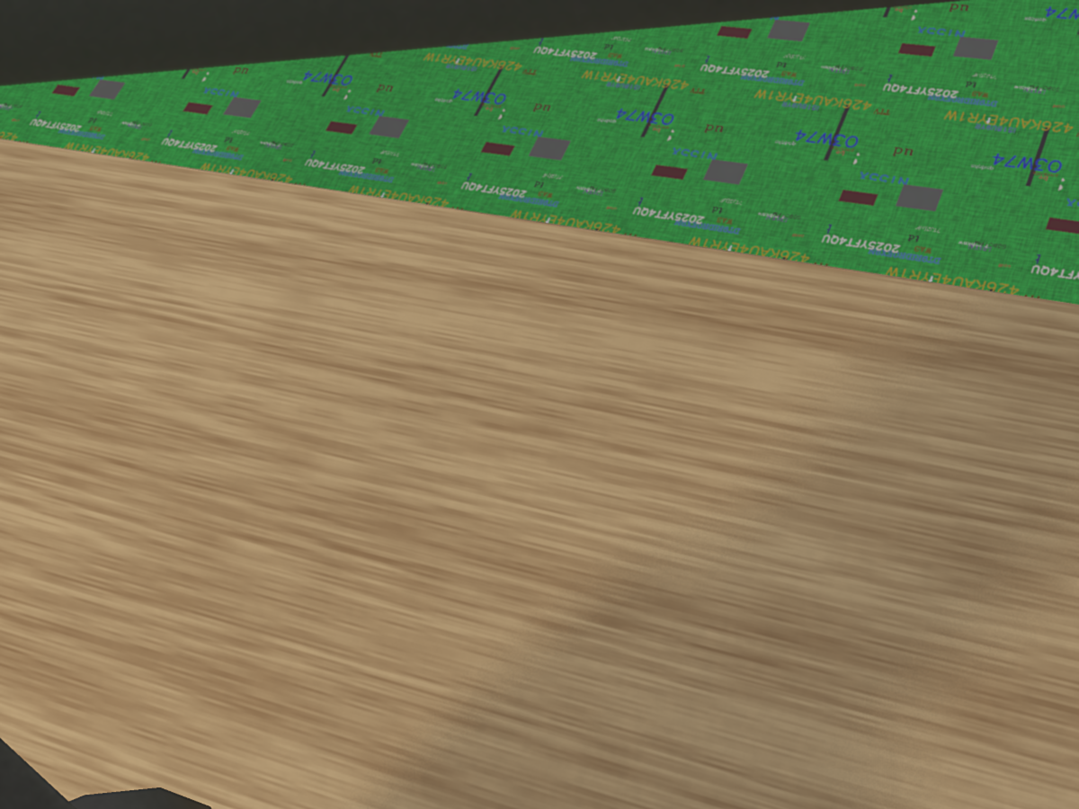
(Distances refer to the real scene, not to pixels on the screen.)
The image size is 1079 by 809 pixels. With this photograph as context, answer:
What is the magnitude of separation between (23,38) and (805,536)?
0.440 metres

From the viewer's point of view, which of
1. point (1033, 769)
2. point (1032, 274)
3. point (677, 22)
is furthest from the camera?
point (1032, 274)

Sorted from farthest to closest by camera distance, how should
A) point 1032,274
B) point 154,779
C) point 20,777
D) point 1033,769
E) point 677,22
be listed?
point 1032,274 → point 154,779 → point 1033,769 → point 20,777 → point 677,22

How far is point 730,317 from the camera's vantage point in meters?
0.640

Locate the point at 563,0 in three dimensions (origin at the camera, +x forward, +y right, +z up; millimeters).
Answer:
(188, 3, 43)

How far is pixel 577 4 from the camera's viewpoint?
0.190m

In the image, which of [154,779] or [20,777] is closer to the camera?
[20,777]

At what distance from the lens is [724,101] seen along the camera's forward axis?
183.2 centimetres

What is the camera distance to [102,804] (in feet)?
1.449

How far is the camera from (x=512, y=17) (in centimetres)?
19.2

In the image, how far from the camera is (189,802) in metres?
0.465

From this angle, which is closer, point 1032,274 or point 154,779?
point 154,779

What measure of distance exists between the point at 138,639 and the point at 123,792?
0.185 meters

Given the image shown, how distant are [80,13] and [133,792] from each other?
32.0 cm

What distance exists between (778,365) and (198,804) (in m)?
0.263

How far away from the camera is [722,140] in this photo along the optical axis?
180.1cm

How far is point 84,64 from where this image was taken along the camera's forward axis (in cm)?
18.2

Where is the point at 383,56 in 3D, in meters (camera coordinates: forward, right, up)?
(2.018, -0.179, 0.401)

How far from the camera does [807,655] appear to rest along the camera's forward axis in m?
0.556

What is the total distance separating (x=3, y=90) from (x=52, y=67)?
2114mm

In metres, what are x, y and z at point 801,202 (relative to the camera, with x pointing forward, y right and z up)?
(1.726, 0.258, 0.199)

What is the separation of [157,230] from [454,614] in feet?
0.814
